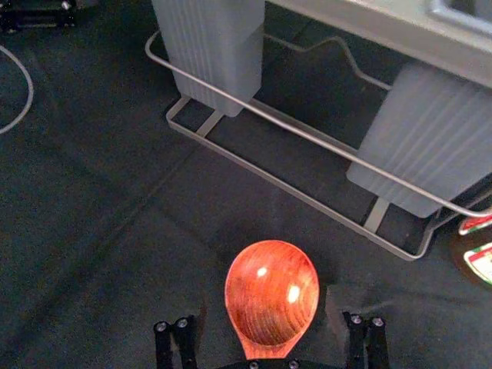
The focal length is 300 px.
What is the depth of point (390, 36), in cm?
11.0
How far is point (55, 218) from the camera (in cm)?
25.3
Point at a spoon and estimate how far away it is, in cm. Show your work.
Position in the image: (272, 284)
Opposite edges: (225, 301), (318, 297)
Span in the image = √((318 - 225)² + (301 - 297)²) = 93 px
Actual span ≈ 6.1 cm
Depth = focal length × actual span / span in the image = 300 × 6.1 / 93 = 19.7 cm
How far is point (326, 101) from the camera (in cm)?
30.0
